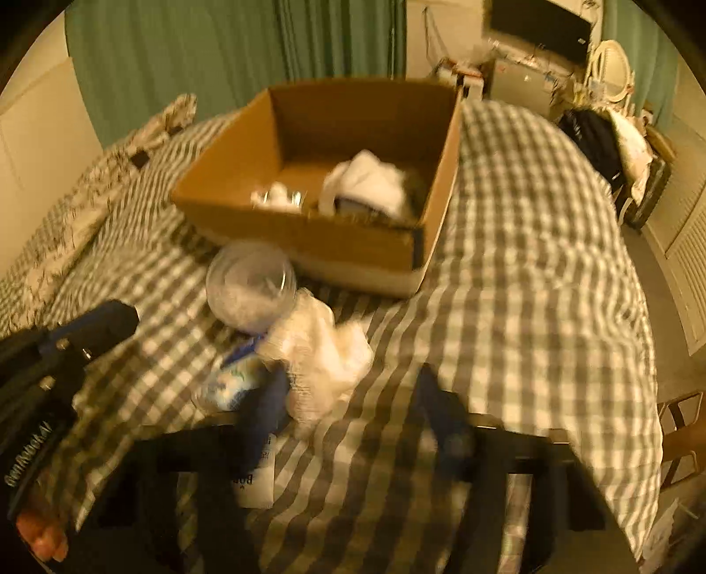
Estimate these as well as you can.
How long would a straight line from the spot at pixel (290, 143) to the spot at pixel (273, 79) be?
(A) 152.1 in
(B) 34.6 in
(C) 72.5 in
(C) 72.5 in
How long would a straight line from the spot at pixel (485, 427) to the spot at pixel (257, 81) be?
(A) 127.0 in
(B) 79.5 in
(B) 79.5 in
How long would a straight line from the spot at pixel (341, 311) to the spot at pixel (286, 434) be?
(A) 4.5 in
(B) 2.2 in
(A) 4.5 in
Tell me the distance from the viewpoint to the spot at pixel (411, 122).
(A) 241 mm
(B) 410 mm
(A) 241 mm
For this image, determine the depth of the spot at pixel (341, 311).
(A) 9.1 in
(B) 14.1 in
(A) 9.1 in
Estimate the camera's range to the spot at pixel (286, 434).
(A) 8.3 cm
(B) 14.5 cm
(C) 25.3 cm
(B) 14.5 cm
